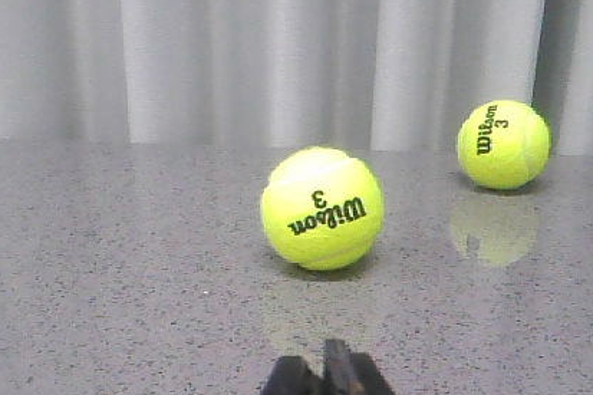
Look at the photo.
A grasp on the tennis ball requires a jaw opening of about 67mm.
The distance between the camera and the tennis ball comes out to 363mm.
